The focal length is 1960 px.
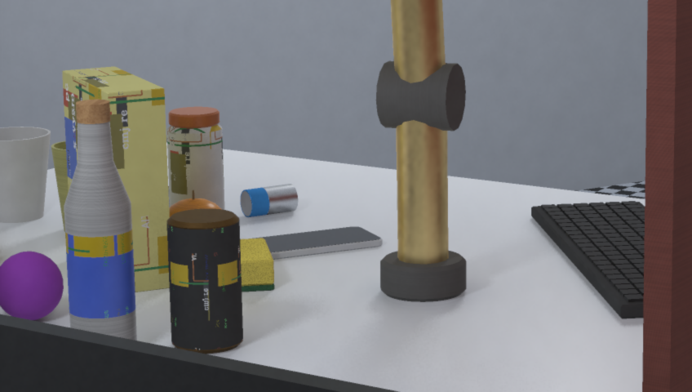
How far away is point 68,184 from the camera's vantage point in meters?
2.111

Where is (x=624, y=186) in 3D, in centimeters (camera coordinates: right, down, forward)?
(79.2, -2.7, 556.9)

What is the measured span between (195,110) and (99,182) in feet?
1.440

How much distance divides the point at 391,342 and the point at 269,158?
0.883m

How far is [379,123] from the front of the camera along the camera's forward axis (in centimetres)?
518.2

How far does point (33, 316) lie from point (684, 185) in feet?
2.640

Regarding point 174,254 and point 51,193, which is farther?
point 51,193

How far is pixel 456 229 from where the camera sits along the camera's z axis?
2230mm

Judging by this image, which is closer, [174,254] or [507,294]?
[174,254]

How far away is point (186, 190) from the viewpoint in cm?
215.3

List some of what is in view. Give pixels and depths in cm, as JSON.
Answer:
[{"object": "ball", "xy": [29, 285], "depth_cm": 186.2}, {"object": "battery", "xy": [268, 200], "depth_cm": 230.5}]

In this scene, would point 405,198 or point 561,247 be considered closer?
point 405,198

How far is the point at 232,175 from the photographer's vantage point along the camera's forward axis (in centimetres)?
254.7

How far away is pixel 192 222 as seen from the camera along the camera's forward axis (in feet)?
5.755

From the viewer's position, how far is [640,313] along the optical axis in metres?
1.862

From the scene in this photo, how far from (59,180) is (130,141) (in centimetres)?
30.1

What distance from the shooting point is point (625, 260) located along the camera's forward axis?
2013mm

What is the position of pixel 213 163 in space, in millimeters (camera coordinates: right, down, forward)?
(-146, -35, 2154)
